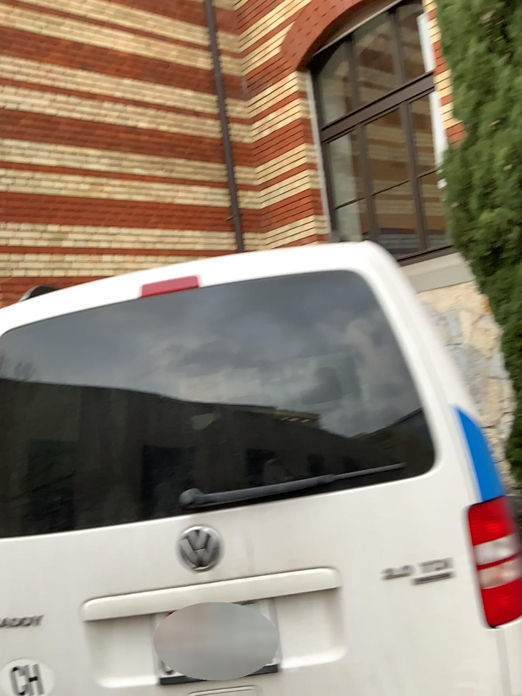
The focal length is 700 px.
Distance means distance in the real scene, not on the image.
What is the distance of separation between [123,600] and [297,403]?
0.65 meters

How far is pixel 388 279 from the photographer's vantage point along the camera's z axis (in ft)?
6.22

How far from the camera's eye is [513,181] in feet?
12.5

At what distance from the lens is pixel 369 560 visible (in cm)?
169

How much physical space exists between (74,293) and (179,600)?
0.89 m

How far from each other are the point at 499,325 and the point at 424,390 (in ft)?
8.00

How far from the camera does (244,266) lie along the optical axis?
1.91 metres

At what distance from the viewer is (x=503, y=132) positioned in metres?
3.82

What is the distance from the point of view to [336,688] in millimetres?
1670

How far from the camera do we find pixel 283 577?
5.50ft

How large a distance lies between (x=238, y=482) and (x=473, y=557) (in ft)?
2.01

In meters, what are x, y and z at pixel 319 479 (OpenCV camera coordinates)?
(0.15, 0.32, 1.71)

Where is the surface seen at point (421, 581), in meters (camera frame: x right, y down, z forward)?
(0.39, 0.57, 1.70)

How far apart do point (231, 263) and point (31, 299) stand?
588mm

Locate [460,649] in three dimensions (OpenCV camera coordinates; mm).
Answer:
(488, 737, 1700)

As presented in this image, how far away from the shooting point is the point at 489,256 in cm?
406

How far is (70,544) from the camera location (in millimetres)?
1749

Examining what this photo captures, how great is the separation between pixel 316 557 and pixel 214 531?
10.1 inches
